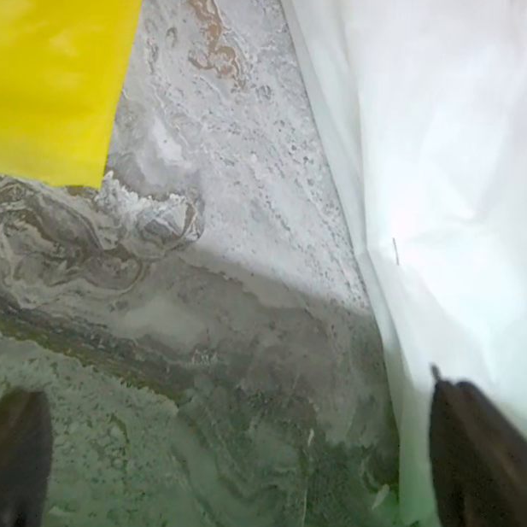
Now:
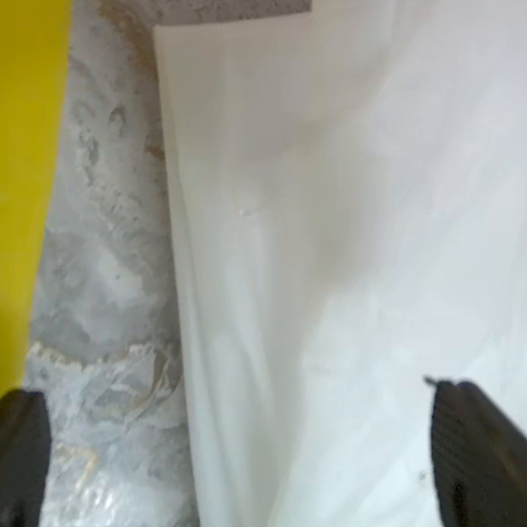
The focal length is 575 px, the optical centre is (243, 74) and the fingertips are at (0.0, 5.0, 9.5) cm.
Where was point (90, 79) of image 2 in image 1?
[156, 6]
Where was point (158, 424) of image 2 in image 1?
[186, 259]
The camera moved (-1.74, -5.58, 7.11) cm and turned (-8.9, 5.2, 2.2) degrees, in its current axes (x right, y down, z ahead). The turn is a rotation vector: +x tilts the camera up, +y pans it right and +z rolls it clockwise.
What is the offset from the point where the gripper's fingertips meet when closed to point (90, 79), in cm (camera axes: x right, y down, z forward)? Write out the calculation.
In image 1: (156, 6)
Lens distortion: small
With the camera's turn undone = (156, 6) rotated by (8.9, -5.2, -2.2) degrees = (94, -85)
Shift in y = -85 - 79 = -164 px
Pixels from centre = -85 - 74 = -159 px
Depth = (focal length * move down - pixels from centre * move ahead) / shift = (575 * (-5.58) - (-159) * 7.11) / (-164) = (-3208.5 - (-1130.49)) / (-164) = -2078.01 / (-164) = 12.7 cm
Right of the camera = (x - centre x) * depth / focal length = (90 - 243) * 12.7 / 575 = -3.4 cm
Down from the camera = (y - centre y) * depth / focal length = (79 - 74) * 12.7 / 575 = 0.1 cm
From the fingertips = (right, down, depth) - fingertips = (-3.4, 0.1, 12.7) - (0.0, 5.0, 9.5) = (-3.4, -4.9, 3.2) cm
Between the fingers? no
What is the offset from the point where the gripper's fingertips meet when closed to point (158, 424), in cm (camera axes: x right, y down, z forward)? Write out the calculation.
In image 1: (186, 259)
Lens distortion: small
With the camera's turn undone = (186, 259) rotated by (8.9, -5.2, -2.2) degrees = (141, 169)
Shift in y = 169 - 424 = -255 px
Pixels from centre = 169 - 74 = 95 px
Depth = (focal length * move down - pixels from centre * move ahead) / shift = (575 * (-5.58) - 95 * 7.11) / (-255) = (-3208.5 - 675.45) / (-255) = -3883.95 / (-255) = 15.2 cm
Right of the camera: about -2.2 cm
Down from the camera: about 8.6 cm
From the fingertips = (right, down, depth) - fingertips = (-2.2, 8.6, 15.2) - (0.0, 5.0, 9.5) = (-2.2, 3.6, 5.7) cm
Between the fingers? no
